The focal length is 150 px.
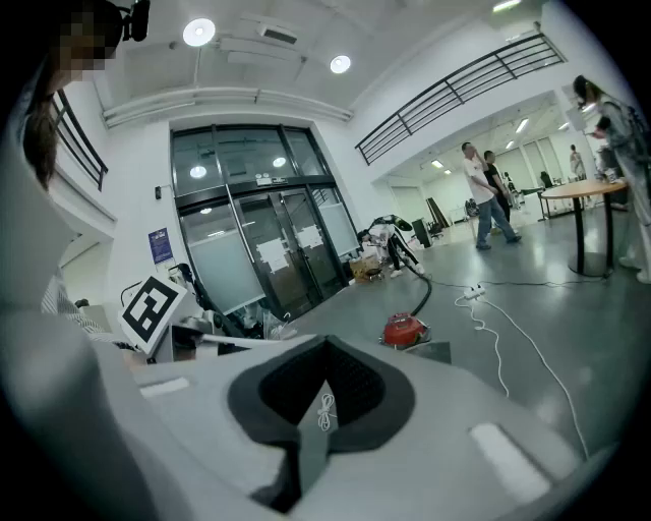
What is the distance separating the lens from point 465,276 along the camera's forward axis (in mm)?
1642

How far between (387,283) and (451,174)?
23.488 feet

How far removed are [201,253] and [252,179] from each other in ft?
5.806

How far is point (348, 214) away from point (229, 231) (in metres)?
2.820

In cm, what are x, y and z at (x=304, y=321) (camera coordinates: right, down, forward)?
(-34.8, 105.7, 245.8)

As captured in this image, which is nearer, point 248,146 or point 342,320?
point 342,320

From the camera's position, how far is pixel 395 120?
3.203 m

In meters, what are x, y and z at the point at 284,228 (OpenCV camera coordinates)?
(-0.798, -0.572, 2.908)

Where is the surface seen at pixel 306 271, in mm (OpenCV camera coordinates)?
(-372, 264, 3029)

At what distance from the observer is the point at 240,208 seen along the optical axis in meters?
2.491

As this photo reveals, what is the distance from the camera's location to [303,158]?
3.628m

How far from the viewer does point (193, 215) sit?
6.741 feet

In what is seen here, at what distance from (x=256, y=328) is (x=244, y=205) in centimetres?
222.9

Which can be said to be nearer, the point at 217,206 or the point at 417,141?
the point at 217,206

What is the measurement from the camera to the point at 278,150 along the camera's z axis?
10.819 feet

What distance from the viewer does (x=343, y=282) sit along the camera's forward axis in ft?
11.276

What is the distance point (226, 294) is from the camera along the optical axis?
7.177 ft

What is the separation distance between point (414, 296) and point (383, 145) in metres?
4.207

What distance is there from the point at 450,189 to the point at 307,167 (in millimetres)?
6919

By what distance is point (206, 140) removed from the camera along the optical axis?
7.584 ft
